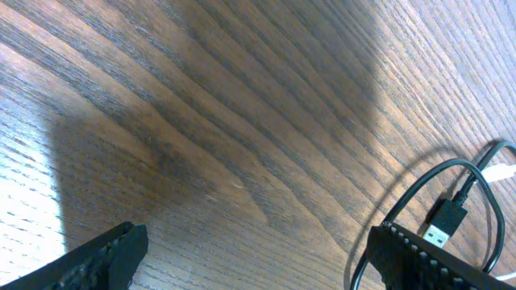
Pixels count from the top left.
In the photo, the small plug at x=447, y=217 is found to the right of the gripper.
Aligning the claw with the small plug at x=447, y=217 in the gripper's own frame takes 127 millimetres to the right and 48 millimetres down.
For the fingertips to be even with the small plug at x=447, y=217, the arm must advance 65 millimetres.
